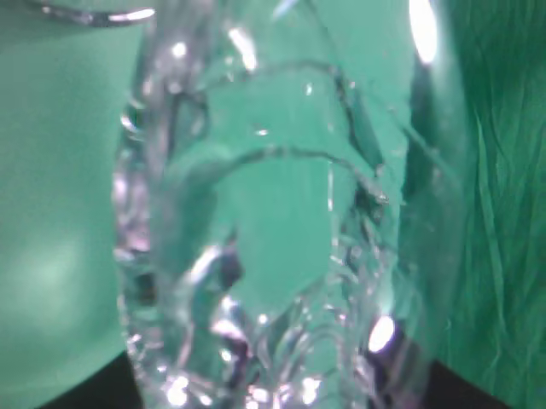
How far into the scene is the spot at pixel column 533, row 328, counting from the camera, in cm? About 36.3cm.
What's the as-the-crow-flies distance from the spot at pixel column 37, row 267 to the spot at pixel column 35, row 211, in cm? About 1.9cm.
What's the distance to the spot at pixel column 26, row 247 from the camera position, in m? About 0.140m.
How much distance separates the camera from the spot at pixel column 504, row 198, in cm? About 39.4cm.
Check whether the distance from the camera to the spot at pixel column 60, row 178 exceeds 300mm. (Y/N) N.
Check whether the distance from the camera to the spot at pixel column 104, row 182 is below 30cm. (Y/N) Y.
